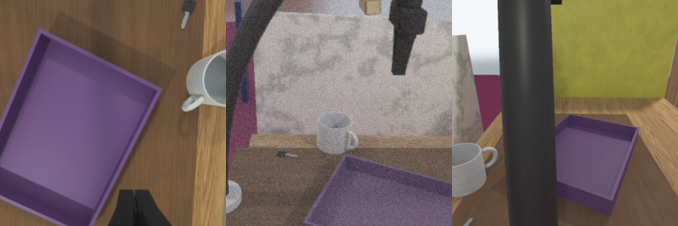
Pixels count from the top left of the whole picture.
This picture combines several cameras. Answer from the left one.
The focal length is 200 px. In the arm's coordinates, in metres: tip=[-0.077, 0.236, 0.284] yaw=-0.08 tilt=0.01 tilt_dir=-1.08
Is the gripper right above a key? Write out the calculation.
Key: pixel (187, 10)
Spot straight below the gripper: (122, 128)
Offset right in the picture ≈ 0.119 m
Offset up in the picture ≈ 0.221 m
Picture right, in the arm's axes = (cos(yaw), sin(yaw)) = (cos(-0.08), sin(-0.08)) = (0.997, -0.080)
Picture up, in the arm's axes = (-sin(yaw), cos(yaw)) = (0.080, 0.997)
Move = offset right × picture right + offset up × picture up = 0.119 × (0.997, -0.080) + 0.221 × (0.080, 0.997) = (0.136, 0.211) m
Goal = tip + move = (-0.077, 0.236) + (0.136, 0.211) = (0.059, 0.447) m
Length of the move = √(0.136² + 0.211²) = 0.251 m
Lined up (within 0.02 m)? 0.251 ≥ 0.02, so no
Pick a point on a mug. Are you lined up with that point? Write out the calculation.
Mug: pixel (222, 79)
Spot straight below the gripper: (122, 128)
Offset right in the picture ≈ 0.192 m
Offset up in the picture ≈ 0.095 m
Picture right, in the arm's axes = (cos(yaw), sin(yaw)) = (cos(-0.08), sin(-0.08)) = (0.997, -0.080)
Picture up, in the arm's axes = (-sin(yaw), cos(yaw)) = (0.080, 0.997)
Move = offset right × picture right + offset up × picture up = 0.192 × (0.997, -0.080) + 0.095 × (0.080, 0.997) = (0.199, 0.079) m
Goal = tip + move = (-0.077, 0.236) + (0.199, 0.079) = (0.122, 0.315) m
Length of the move = √(0.199² + 0.079²) = 0.214 m
Lined up (within 0.02 m)? 0.214 ≥ 0.02, so no
